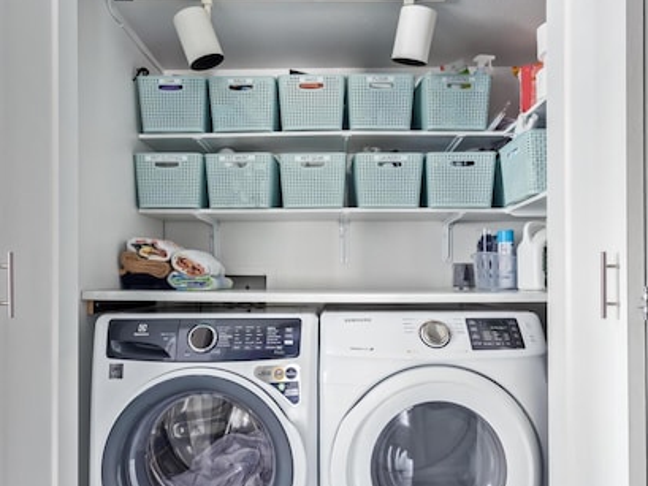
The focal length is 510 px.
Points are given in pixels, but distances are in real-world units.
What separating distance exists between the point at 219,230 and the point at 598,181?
1.66 metres

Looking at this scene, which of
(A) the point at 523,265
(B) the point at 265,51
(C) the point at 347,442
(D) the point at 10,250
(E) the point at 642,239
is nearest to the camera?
(E) the point at 642,239

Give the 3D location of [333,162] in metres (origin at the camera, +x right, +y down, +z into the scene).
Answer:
(0.04, -0.31, 2.01)

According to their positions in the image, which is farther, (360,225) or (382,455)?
(360,225)

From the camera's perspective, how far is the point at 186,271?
1785 mm

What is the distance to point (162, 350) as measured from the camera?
1493mm

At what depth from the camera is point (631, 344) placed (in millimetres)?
886

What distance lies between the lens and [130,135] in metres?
1.96

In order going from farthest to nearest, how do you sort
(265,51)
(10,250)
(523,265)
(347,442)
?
(265,51) → (523,265) → (347,442) → (10,250)

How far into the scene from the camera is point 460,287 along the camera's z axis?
2.25 meters

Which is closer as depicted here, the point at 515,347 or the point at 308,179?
the point at 515,347

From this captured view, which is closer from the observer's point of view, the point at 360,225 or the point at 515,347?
the point at 515,347

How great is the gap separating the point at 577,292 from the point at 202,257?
1234 millimetres

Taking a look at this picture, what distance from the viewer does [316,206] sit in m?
2.01

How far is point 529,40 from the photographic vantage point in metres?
2.18

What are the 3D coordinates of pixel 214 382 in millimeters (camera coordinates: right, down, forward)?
(-317, 405, 1450)

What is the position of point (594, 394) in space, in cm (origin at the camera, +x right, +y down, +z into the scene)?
(57, 32, 107)

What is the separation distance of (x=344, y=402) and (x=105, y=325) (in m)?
0.75

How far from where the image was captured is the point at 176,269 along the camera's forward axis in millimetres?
1789

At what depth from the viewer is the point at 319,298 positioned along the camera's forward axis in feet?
5.25

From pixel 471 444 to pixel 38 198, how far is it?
4.40 ft

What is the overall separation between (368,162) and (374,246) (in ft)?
1.63

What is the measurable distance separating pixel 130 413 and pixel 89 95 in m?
1.03
